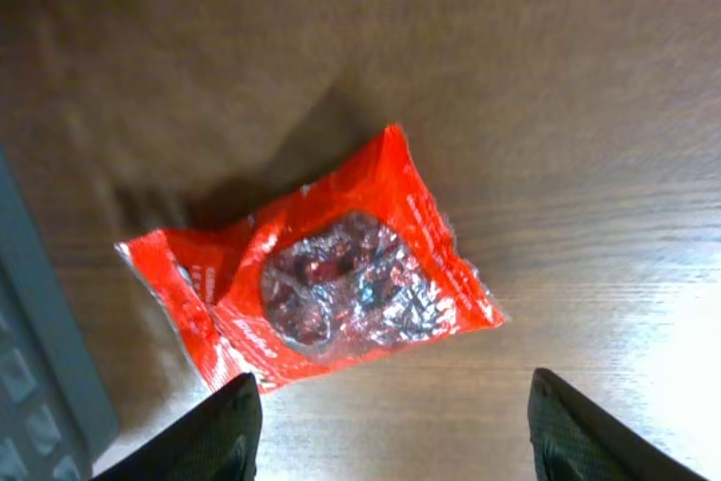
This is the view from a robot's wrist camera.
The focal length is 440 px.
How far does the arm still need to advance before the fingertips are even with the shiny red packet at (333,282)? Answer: 9.6 cm.
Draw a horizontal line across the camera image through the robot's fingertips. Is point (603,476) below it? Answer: Yes.
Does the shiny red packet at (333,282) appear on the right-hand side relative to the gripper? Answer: No.
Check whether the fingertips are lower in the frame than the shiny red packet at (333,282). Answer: Yes.
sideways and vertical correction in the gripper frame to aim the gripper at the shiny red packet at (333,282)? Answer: Left 2.8 cm; down 3.0 cm.
